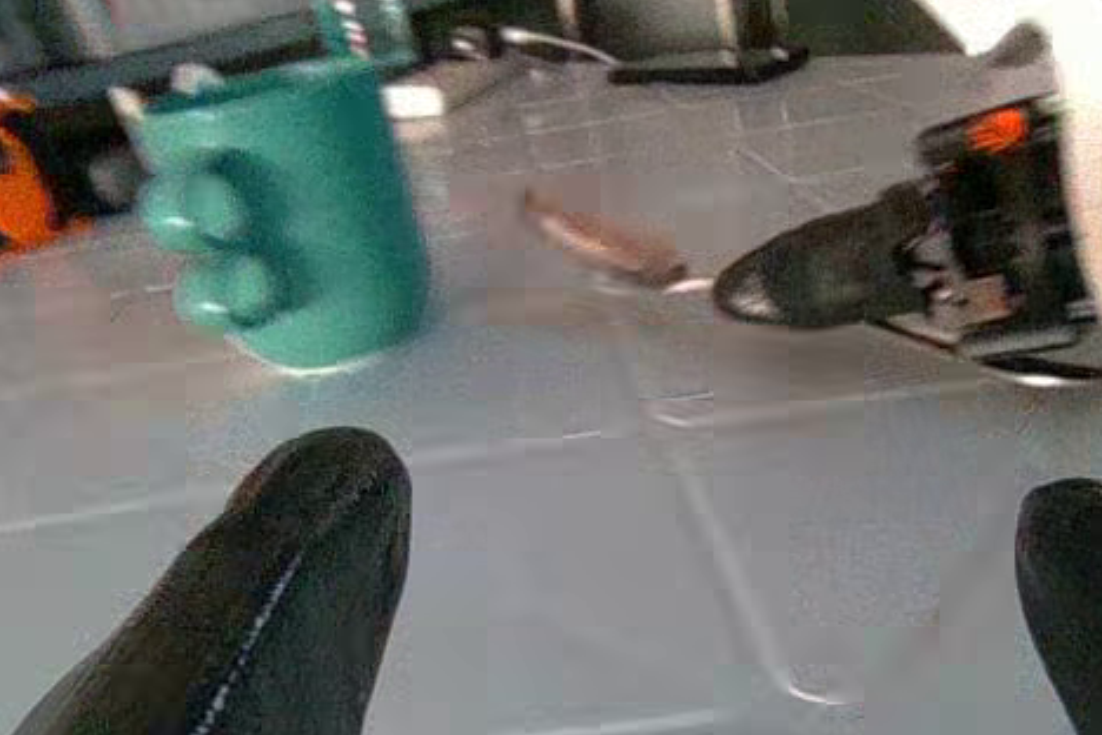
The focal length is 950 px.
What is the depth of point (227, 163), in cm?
28.3
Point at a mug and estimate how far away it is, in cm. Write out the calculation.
Location: (279, 189)
Opposite edges: (172, 250), (410, 191)
Span in the image = √((410 - 172)² + (250 - 191)²) = 245 px
Actual span ≈ 8.1 cm
Distance = focal length · actual span / span in the image = 950 · 8.1 / 245 = 31.4 cm
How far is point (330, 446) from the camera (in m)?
0.092
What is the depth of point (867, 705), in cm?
17.0
